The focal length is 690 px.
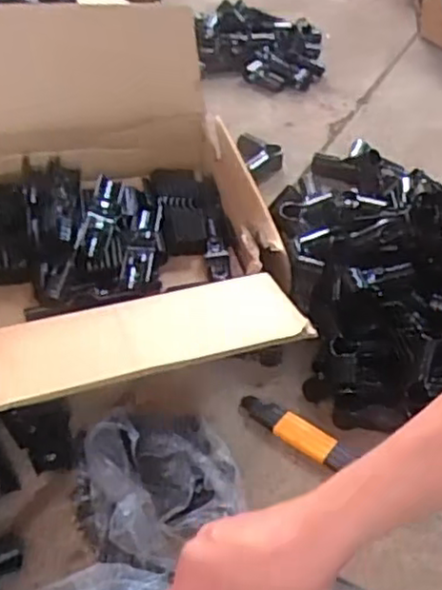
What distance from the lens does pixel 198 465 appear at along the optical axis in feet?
2.281

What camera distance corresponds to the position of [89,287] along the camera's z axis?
33.78 inches

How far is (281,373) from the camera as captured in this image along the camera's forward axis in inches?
32.40

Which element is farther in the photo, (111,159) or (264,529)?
(111,159)

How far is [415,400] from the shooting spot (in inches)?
29.11

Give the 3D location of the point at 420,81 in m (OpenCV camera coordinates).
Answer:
(0.376, -0.402, 1.286)

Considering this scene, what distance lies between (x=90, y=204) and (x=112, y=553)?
0.454 metres

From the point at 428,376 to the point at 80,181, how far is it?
559mm

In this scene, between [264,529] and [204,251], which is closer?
[264,529]

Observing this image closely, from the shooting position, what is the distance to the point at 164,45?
966 millimetres

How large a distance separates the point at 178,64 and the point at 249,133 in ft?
0.814

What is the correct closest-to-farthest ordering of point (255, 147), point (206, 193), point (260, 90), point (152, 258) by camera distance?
point (152, 258)
point (206, 193)
point (255, 147)
point (260, 90)

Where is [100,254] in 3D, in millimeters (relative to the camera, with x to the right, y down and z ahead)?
(-145, -48, 868)

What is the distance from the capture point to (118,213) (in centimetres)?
93.0

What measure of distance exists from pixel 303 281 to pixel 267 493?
0.252 metres

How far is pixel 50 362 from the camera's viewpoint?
2.139ft

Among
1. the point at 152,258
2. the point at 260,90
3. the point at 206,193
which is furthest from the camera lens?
the point at 260,90

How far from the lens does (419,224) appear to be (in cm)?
77.7

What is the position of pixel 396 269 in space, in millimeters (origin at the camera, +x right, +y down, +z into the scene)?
(203, -29, 779)

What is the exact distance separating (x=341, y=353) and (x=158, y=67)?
1.602 ft

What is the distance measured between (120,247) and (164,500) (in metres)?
0.334

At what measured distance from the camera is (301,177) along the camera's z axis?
3.597 ft

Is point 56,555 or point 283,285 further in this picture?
point 283,285
